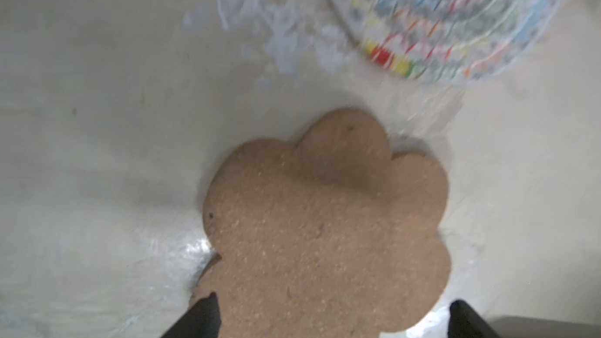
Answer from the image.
**Question:** Can you confirm the jaws are lined up with the cork flower coaster seen at (323,212) to within 2.2 cm? Reply YES or NO.
**Answer:** YES

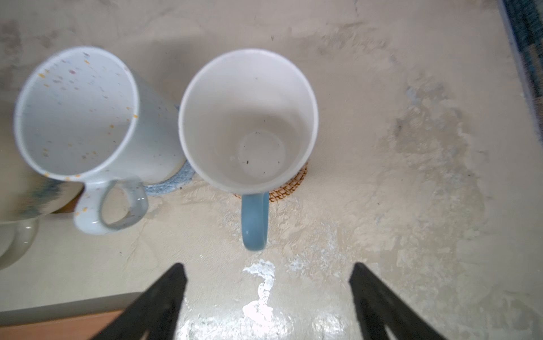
**Question:** Can you confirm the jaws are lined up with the light blue mug to within 4 cm? Reply YES or NO.
**Answer:** NO

